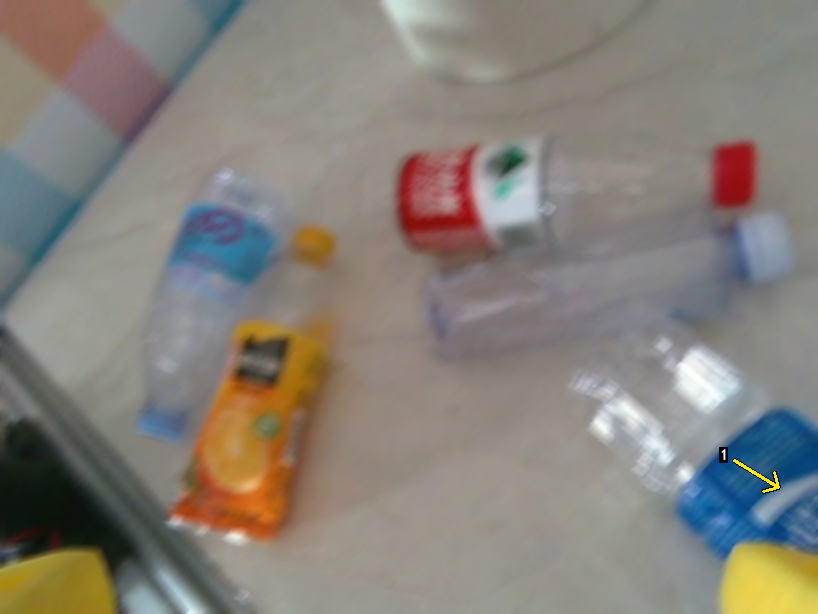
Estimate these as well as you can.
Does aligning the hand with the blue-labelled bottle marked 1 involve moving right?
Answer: yes
